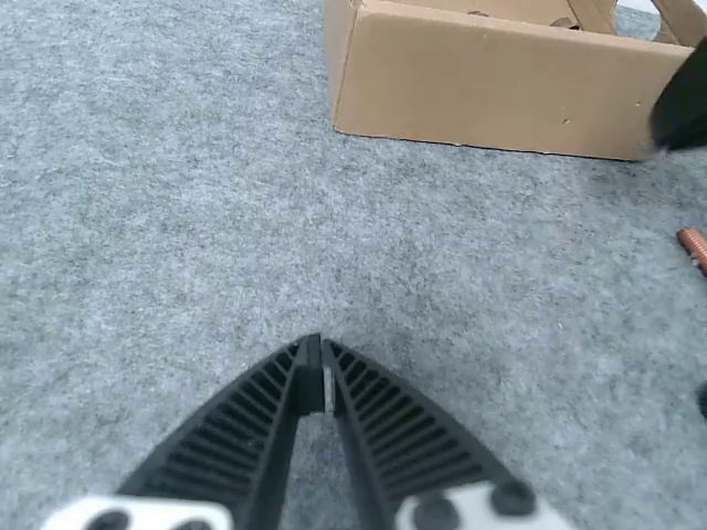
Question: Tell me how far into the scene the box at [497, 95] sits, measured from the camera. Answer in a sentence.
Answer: It's 239 millimeters away.

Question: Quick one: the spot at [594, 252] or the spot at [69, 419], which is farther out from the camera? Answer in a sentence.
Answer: The spot at [594, 252] is the more distant one.

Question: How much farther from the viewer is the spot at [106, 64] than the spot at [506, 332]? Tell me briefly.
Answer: Roughly 40 millimeters farther from the camera.

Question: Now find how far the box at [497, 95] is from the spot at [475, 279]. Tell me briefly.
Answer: approx 90 millimeters

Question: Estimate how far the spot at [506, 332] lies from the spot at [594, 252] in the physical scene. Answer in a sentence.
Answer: I get 73 millimeters.

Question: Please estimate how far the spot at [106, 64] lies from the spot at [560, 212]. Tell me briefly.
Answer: Straight line: 240 millimeters.

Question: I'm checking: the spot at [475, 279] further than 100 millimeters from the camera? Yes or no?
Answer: Yes

